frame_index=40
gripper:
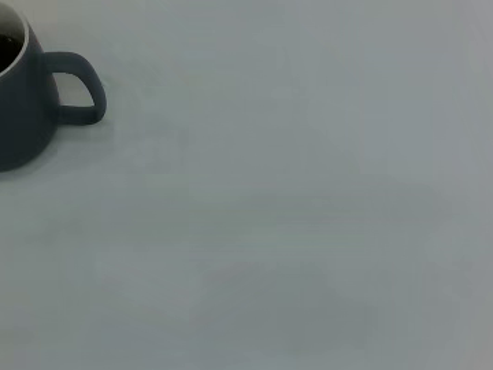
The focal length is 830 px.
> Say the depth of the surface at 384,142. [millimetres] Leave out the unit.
609
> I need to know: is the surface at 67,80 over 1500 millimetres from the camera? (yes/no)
no
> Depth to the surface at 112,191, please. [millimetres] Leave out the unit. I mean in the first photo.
571
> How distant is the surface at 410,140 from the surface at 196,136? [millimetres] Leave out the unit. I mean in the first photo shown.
152
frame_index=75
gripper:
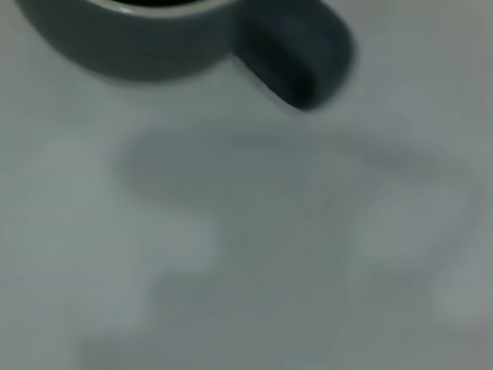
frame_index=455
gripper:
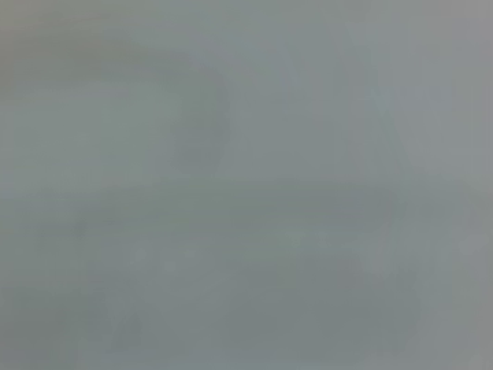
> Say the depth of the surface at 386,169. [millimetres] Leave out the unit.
592
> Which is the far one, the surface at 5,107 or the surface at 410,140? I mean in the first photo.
surface at 410,140
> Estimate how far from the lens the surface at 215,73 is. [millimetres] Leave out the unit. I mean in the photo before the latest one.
322
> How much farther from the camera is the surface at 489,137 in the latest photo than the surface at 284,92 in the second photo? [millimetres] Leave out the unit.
299
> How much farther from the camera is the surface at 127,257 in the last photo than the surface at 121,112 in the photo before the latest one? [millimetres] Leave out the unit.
228
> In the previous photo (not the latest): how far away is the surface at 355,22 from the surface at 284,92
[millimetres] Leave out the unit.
46
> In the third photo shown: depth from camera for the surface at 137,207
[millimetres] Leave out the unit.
564
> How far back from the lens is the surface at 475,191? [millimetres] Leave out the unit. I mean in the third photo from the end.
590
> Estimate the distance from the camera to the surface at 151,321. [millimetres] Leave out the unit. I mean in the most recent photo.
516
